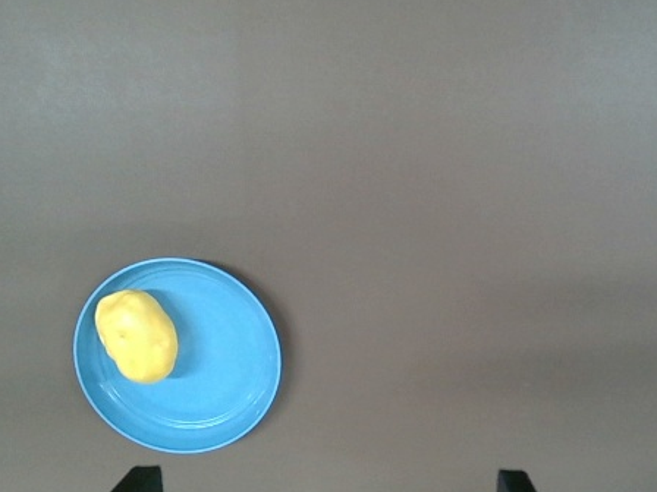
What's the z-distance of the plate from the camera?
Answer:
Approximately 56.9 cm.
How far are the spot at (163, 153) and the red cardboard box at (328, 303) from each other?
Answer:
Can't see any red cardboard box.
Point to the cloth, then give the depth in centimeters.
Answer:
Cloth not found.
Where in the image can you see a potato?
Answer:
(137, 334)
